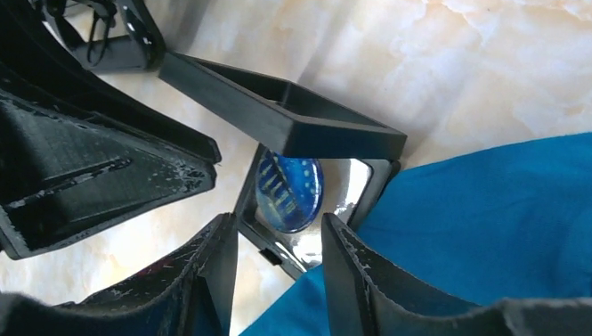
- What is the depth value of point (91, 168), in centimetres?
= 15.6
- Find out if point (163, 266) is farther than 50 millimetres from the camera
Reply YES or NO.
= YES
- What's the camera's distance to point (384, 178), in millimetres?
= 154
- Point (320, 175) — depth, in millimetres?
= 163
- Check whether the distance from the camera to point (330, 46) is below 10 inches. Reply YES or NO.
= YES
